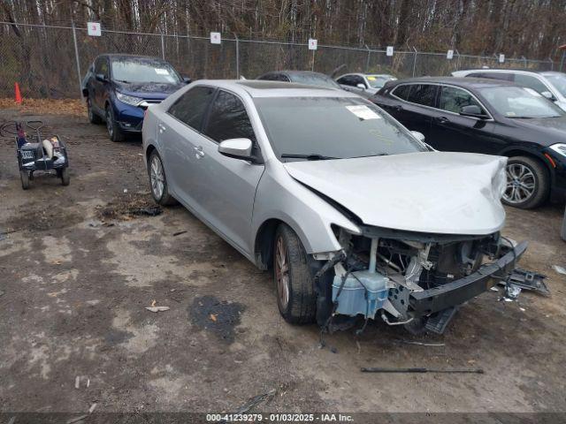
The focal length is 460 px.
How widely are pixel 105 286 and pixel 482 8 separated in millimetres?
29508

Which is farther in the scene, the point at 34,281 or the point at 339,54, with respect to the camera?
the point at 339,54

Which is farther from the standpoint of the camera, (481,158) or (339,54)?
(339,54)

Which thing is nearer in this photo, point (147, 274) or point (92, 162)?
point (147, 274)

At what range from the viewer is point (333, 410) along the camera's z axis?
2670 mm

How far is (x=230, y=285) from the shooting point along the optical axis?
401 cm

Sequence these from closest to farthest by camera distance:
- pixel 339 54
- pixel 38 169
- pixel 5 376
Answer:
pixel 5 376 < pixel 38 169 < pixel 339 54

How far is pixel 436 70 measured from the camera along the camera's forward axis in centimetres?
2239

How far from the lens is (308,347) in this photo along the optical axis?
3.20 meters

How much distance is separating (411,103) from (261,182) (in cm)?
550

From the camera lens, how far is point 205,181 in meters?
4.38

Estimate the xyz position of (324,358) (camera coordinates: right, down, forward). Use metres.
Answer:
(0.28, 0.99, 3.11)

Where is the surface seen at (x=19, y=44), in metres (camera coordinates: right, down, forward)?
(-8.53, -5.44, 14.88)

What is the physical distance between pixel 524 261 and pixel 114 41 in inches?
602

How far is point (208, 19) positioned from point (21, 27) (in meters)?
6.93

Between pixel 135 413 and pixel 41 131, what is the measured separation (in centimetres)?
930

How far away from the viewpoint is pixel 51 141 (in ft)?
21.2

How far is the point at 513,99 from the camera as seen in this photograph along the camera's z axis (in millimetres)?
7180

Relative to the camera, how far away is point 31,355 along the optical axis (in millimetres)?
3037

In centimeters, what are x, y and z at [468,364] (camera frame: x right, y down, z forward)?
(126, 104, 312)

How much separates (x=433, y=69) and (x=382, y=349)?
71.0 ft

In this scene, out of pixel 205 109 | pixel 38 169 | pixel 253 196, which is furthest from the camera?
pixel 38 169

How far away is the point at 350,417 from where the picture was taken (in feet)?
8.61
